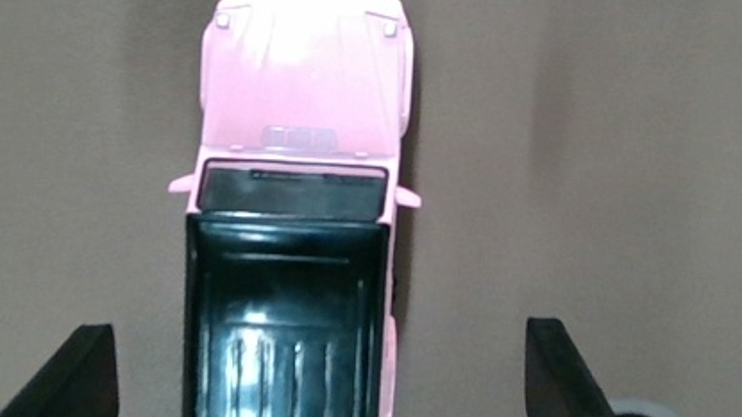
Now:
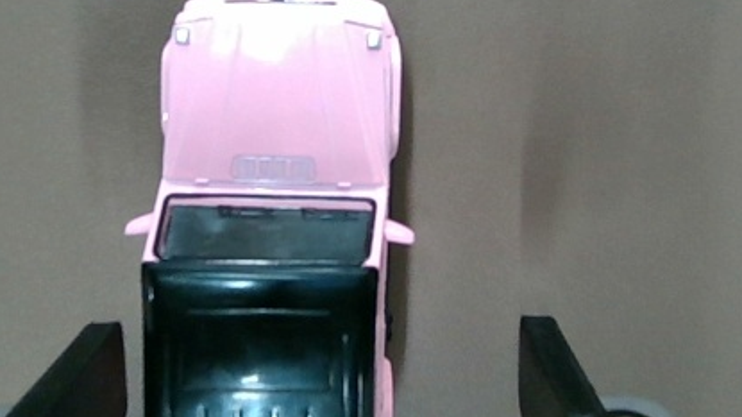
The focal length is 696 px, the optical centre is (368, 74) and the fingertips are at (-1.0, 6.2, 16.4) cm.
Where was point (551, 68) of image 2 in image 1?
[547, 59]
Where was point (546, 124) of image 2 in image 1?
[541, 108]
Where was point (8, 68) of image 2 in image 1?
[59, 47]
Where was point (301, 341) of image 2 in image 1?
[322, 285]
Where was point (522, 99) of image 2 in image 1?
[520, 86]
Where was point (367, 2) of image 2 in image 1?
out of view
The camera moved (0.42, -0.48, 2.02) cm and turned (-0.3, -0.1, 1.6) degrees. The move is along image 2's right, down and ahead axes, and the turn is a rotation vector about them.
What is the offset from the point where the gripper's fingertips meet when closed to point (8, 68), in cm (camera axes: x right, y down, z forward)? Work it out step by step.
In image 1: (59, 47)
Lens distortion: small
With the camera's turn undone = (59, 47) rotated by (0.3, 0.1, -1.6) degrees = (60, 52)
Parallax in x = 60 − 8 = 52 px
Pixels from centre = 60 − 368 = -308 px
Depth = (focal length × move right − pixels from centre × move ahead) ÷ parallax = (696 × 0.42 − (-308) × 2.02) ÷ 52 = (292.32 − (-622.16)) ÷ 52 = 914.48 ÷ 52 = 17.6 cm
Right of the camera = (x − centre x) × depth ÷ focal length = (8 − 368) × 17.6 ÷ 696 = -9.1 cm
Down from the camera = (y − centre y) × depth ÷ focal length = (68 − 74) × 17.6 ÷ 696 = -0.2 cm
From the fingertips = (right, down, depth) − fingertips = (-9.1, -0.2, 17.6) − (-1.0, 6.2, 16.4) = (-8.1, -6.4, 1.2) cm
Between the fingers? no
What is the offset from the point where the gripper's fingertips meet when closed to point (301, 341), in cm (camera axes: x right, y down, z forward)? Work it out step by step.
In image 1: (322, 285)
Lens distortion: small
With the camera's turn undone = (322, 285) rotated by (0.3, 0.1, -1.6) degrees = (329, 282)
Parallax in y = 282 − 341 = -59 px
Pixels from centre = 282 − 74 = 208 px
Depth = (focal length × move down − pixels from centre × move ahead) ÷ parallax = (696 × (-0.48) − 208 × 2.02) ÷ (-59) = (-334.08 − 420.16) ÷ (-59) = -754.24 ÷ (-59) = 12.8 cm
Right of the camera = (x − centre x) × depth ÷ focal length = (301 − 368) × 12.8 ÷ 696 = -1.2 cm
Down from the camera = (y − centre y) × depth ÷ focal length = (341 − 74) × 12.8 ÷ 696 = 4.9 cm
From the fingertips = (right, down, depth) − fingertips = (-1.2, 4.9, 12.8) − (-1.0, 6.2, 16.4) = (-0.2, -1.3, -3.6) cm
Between the fingers? maybe
